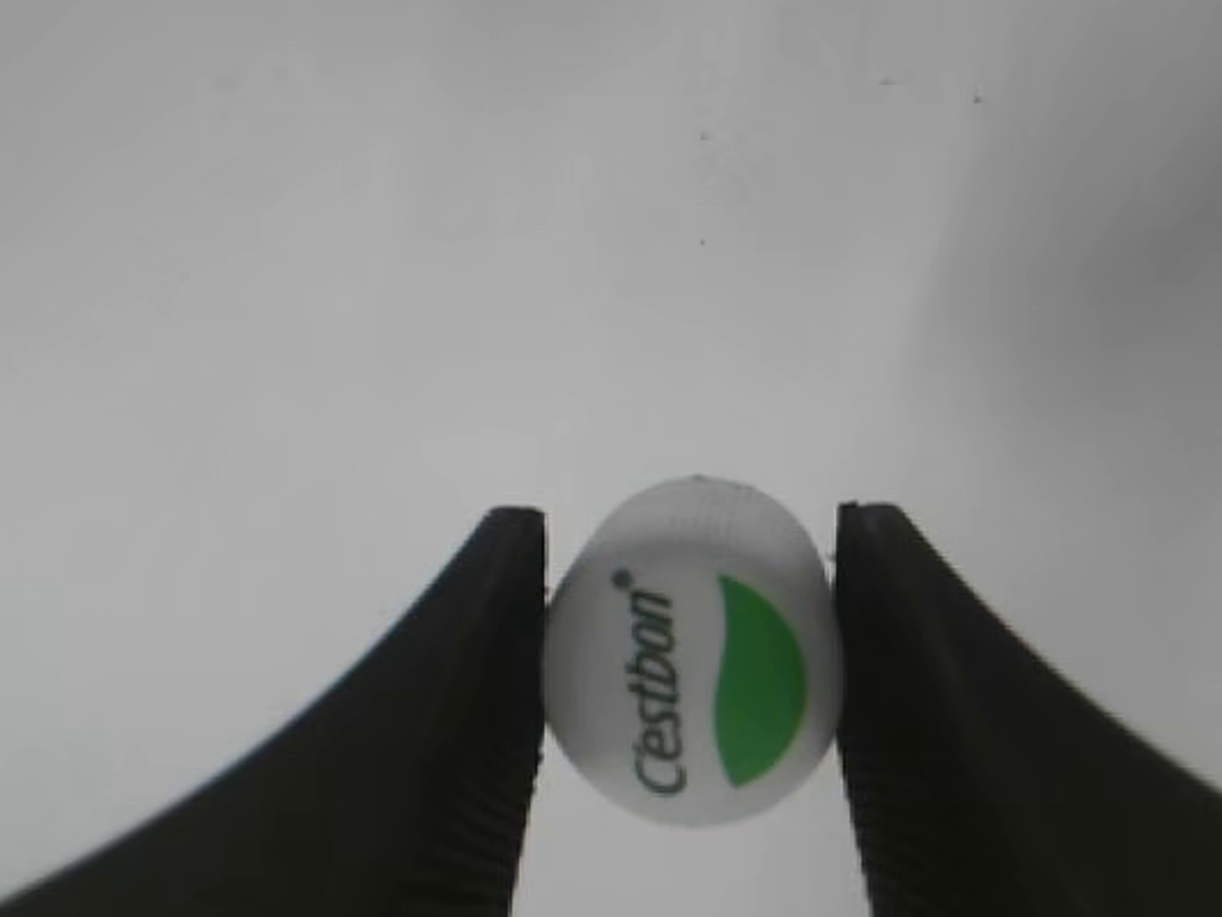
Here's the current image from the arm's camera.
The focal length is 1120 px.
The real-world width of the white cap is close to 2.8cm.
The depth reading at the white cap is 10.4cm.
